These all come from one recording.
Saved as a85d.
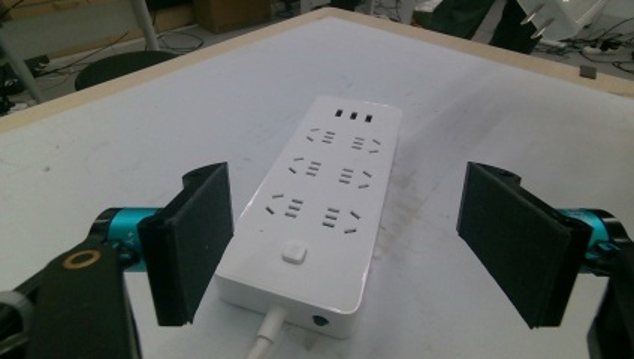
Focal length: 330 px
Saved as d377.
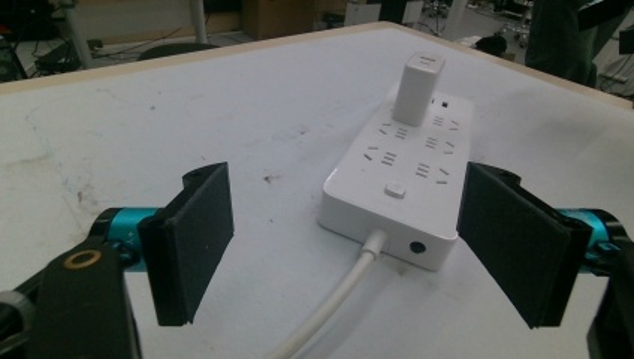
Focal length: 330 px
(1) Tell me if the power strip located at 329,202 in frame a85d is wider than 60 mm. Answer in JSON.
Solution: {"result": true}
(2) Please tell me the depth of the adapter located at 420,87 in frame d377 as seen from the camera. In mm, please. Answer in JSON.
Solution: {"result_mm": 261}
